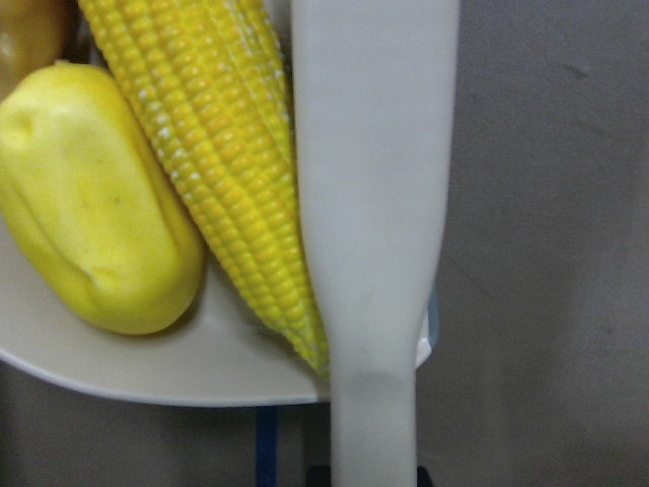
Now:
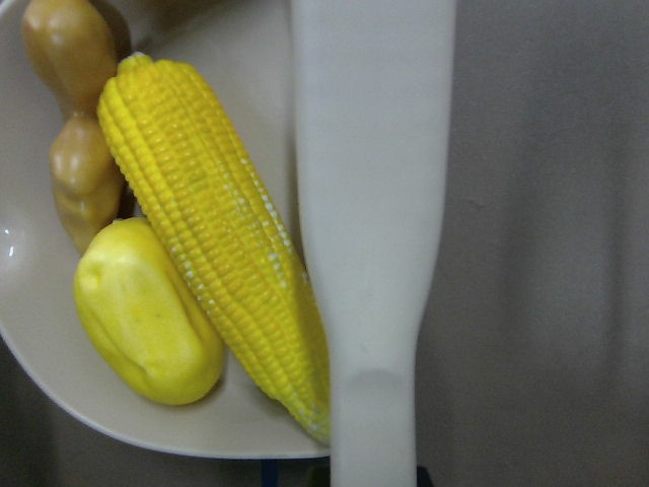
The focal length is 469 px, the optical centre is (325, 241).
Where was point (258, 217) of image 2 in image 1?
[269, 60]
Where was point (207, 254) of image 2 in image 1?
[193, 100]
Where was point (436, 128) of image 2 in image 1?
moved
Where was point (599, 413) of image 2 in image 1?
out of view
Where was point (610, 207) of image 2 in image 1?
out of view
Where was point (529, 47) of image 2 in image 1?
out of view
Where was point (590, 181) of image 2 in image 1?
out of view
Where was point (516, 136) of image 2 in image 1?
out of view
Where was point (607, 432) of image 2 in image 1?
out of view
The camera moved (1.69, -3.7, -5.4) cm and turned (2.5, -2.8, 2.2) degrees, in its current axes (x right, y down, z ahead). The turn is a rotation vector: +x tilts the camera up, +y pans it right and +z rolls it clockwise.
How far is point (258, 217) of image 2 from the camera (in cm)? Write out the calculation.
Match in image 1: (269, 60)
Lens distortion: small
Corrected for the turn = (269, 60) rotated by (-2.5, 2.8, -2.2) degrees = (286, 86)
Disparity in y = 86 − 217 = -131 px
Pixels from centre = 86 − 241 = -155 px
Depth = (focal length × move down − pixels from centre × move ahead) / disparity = (469 × (-3.7) − (-155) × (-5.4)) / (-131) = (-1735.3 − 837) / (-131) = -2572.3 / (-131) = 19.6 cm
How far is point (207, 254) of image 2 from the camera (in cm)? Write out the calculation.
Match in image 1: (193, 100)
Lens distortion: small
Corrected for the turn = (193, 100) rotated by (-2.5, 2.8, -2.2) degrees = (214, 128)
Disparity in y = 128 − 254 = -126 px
Pixels from centre = 128 − 241 = -113 px
Depth = (focal length × move down − pixels from centre × move ahead) / disparity = (469 × (-3.7) − (-113) × (-5.4)) / (-126) = (-1735.3 − 610.2) / (-126) = -2345.5 / (-126) = 18.6 cm
